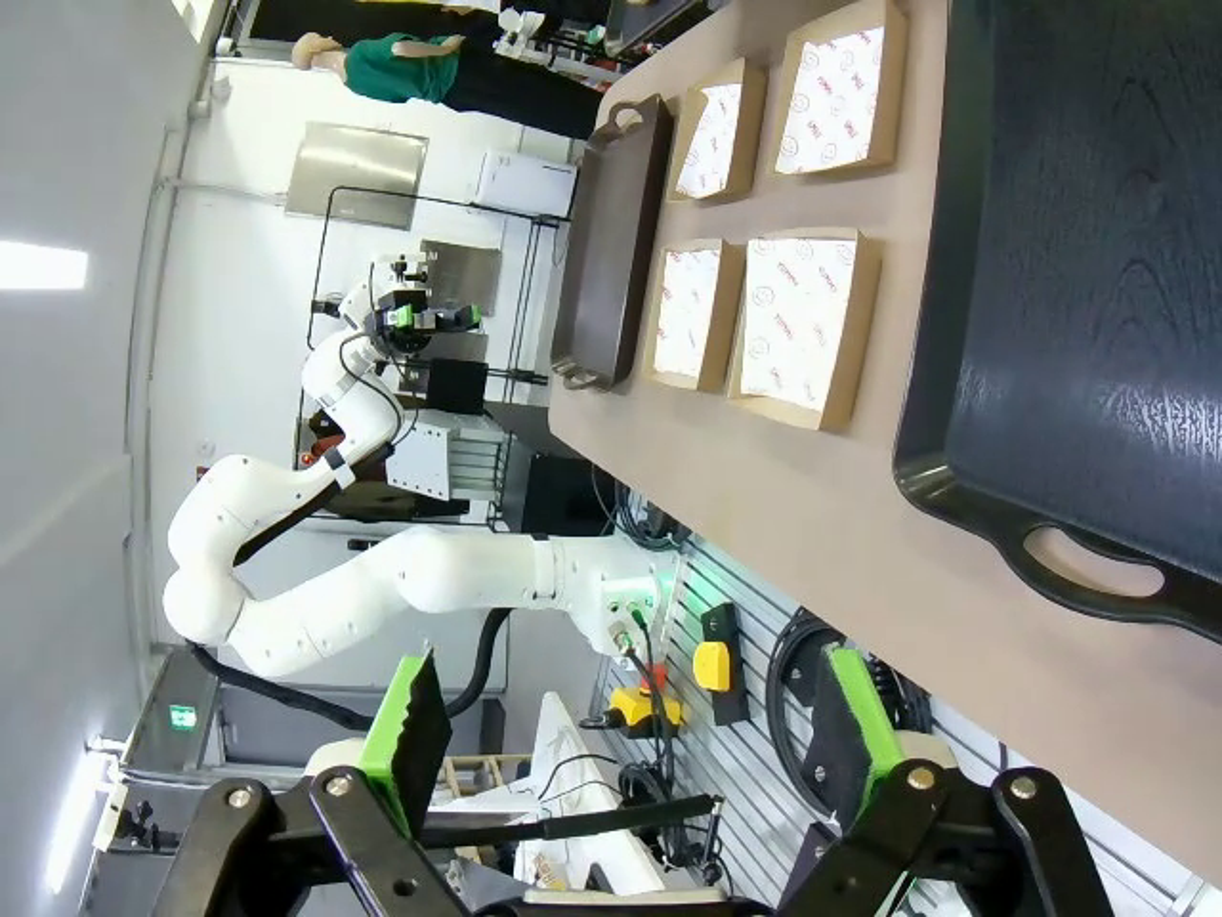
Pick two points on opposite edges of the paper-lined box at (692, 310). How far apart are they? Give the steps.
Real size ~ 14.9 cm
Edge pixels: (681, 386), (704, 240)
Size in the image = sqrt((704 - 681)**2 + (386 - 240)**2) = 148 px
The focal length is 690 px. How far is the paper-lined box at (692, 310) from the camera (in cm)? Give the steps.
Distance from the camera = focal length * real size / size in the image = 690 * 14.9 / 148 = 69.5 cm
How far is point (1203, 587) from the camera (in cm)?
22.3
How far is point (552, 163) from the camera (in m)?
3.993
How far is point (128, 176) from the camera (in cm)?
262.8
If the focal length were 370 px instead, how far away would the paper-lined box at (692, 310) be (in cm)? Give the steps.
Distance from the camera = focal length * real size / size in the image = 370 * 14.9 / 148 = 37.2 cm
